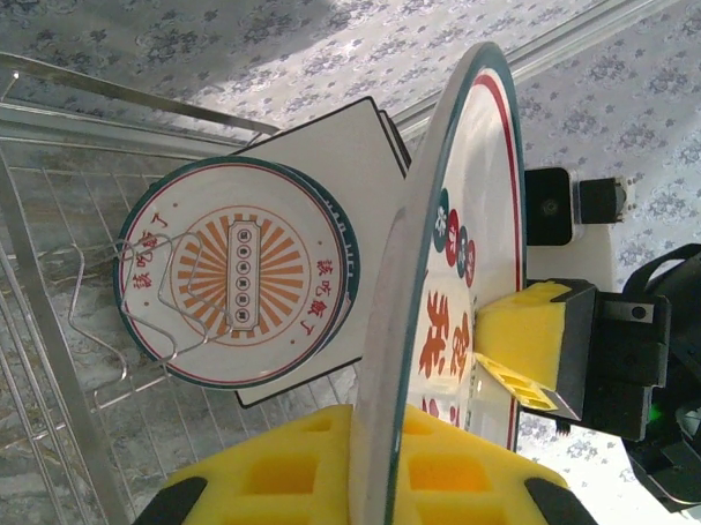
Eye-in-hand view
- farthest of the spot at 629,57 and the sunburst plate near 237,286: the spot at 629,57
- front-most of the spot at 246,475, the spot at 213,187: the spot at 246,475
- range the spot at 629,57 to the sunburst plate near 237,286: 27.3 in
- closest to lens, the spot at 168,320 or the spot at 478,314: the spot at 478,314
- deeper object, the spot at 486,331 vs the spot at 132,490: the spot at 132,490
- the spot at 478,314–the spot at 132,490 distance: 11.3 in
